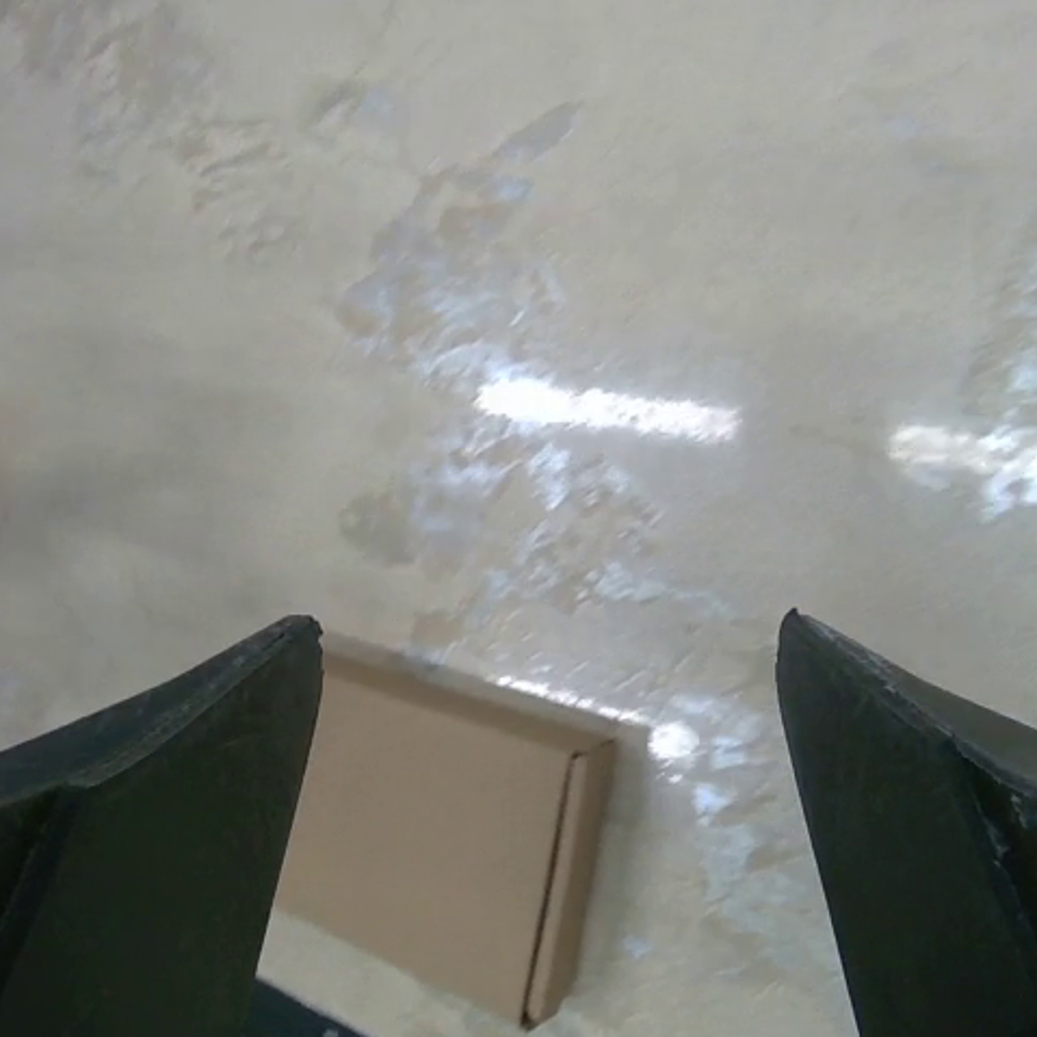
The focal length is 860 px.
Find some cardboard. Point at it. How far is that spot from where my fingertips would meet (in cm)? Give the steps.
Where the fingertips would meet: pixel (543, 633), depth ≈ 14.9 cm
Cardboard: pixel (455, 793), depth ≈ 26.6 cm
Ahead = object depth - fingertip depth = 26.6 - 14.9 = 11.7 cm
Right of the fingertips ≈ -2.9 cm
Down from the fingertips ≈ 6.4 cm
Straight-line distance = √(ahead² + right² + down²) = √(11.7² + (-2.9)² + 6.4²) = 13.6 cm
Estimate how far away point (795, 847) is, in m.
0.243
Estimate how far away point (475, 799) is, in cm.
26.2
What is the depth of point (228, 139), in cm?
36.3
